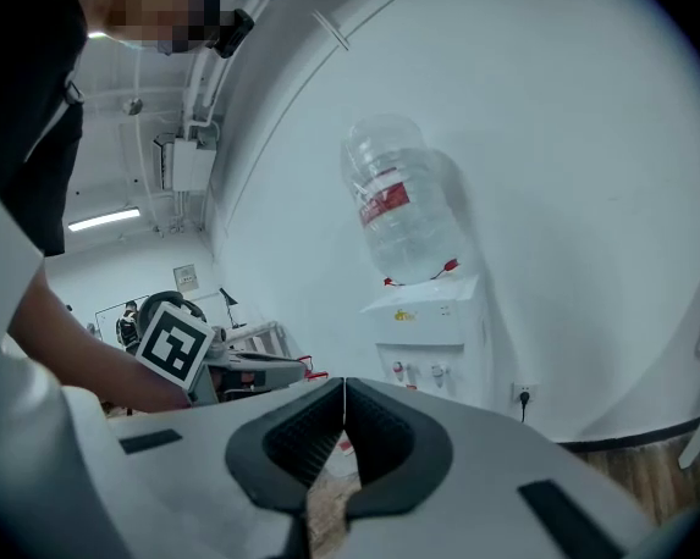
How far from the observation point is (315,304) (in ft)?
3.71

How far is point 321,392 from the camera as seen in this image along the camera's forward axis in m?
0.09

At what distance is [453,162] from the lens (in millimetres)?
478

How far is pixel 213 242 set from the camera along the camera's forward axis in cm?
291.2

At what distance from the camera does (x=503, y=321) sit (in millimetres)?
484

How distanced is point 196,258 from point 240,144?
275.9 centimetres

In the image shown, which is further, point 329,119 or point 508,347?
point 329,119

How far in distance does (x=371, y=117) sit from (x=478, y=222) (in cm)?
42.8

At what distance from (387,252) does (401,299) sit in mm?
128

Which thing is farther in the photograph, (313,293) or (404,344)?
(313,293)

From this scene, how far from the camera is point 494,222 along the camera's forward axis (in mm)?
451

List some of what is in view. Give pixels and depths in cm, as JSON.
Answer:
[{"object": "dispenser", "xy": [433, 327], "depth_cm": 36.8}]

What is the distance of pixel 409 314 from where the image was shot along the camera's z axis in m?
0.40

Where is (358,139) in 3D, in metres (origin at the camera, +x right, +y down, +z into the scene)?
(0.024, -0.381, 0.434)

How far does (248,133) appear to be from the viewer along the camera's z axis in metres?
1.28

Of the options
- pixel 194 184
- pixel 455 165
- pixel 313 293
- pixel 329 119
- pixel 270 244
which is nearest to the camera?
pixel 455 165

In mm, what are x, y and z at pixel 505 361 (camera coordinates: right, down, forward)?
(535, 281, 493)

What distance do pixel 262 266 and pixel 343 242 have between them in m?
1.04
